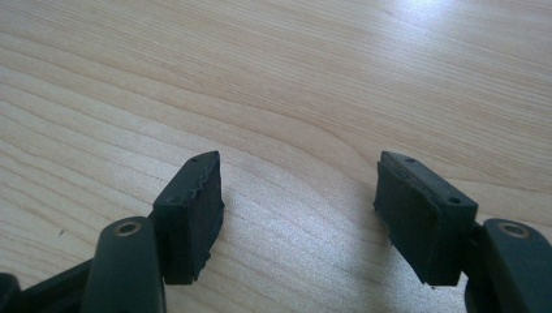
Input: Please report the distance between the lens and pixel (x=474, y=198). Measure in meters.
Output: The depth is 0.111 meters.
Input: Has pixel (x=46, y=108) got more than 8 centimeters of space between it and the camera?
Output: Yes.
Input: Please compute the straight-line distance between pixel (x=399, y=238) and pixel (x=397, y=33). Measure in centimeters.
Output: 12.8 centimeters or so.
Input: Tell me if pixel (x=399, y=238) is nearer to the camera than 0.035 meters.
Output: No.
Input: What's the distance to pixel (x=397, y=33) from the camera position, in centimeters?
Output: It's roughly 16.1 centimeters from the lens.
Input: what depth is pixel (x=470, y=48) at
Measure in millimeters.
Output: About 154 millimeters from the camera.
